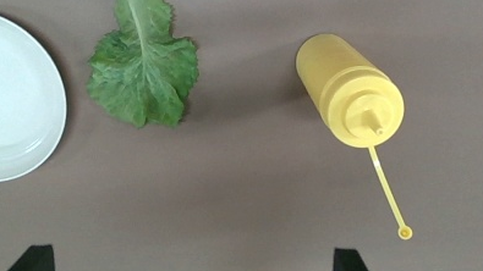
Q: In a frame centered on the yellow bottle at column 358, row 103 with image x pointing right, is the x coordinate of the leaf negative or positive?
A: negative
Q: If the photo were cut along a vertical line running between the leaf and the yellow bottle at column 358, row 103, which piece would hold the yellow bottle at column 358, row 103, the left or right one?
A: right
